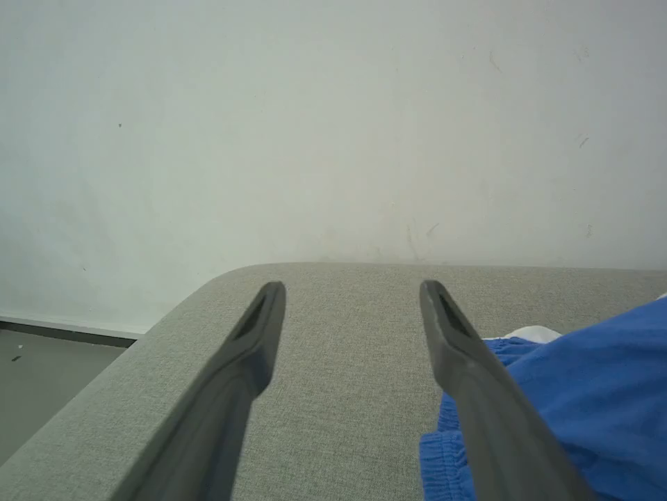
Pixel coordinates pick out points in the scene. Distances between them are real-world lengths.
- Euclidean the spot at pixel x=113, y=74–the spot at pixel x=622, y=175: 30 inches.
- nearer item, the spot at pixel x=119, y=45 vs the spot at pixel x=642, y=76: The spot at pixel x=642, y=76.
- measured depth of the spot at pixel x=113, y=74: 22 inches.
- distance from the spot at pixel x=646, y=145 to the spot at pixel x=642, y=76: 3 inches.
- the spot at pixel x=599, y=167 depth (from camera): 16 inches.
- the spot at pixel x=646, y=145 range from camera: 15 inches.
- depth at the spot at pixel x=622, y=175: 16 inches.
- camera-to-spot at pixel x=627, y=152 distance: 15 inches.
